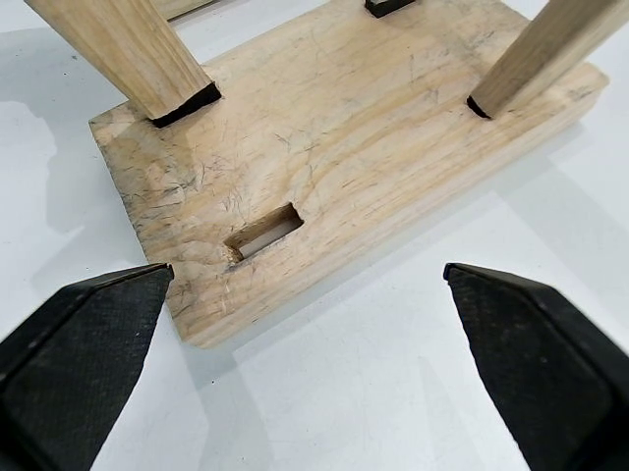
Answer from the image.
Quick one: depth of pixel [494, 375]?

7.3 centimetres

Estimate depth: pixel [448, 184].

13.2 centimetres

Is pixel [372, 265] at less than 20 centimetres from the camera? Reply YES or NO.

YES

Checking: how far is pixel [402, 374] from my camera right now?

13.0 centimetres

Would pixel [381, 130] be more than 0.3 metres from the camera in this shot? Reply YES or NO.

NO

